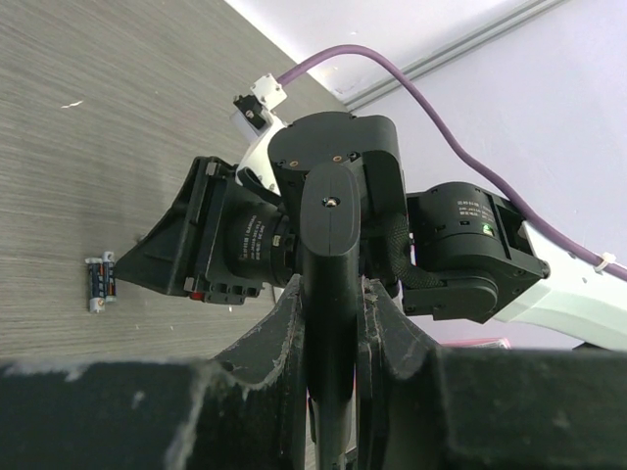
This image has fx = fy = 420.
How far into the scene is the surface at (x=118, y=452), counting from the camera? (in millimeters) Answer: roughly 31 mm
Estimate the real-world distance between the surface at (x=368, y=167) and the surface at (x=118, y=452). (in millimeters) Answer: roughly 190 mm
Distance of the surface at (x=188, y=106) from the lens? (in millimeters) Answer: roughly 520 mm
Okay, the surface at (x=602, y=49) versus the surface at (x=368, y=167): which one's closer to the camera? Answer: the surface at (x=368, y=167)
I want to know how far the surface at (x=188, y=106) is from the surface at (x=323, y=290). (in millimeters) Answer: roughly 479 mm
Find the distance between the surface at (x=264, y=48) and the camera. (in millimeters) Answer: roughly 758 mm
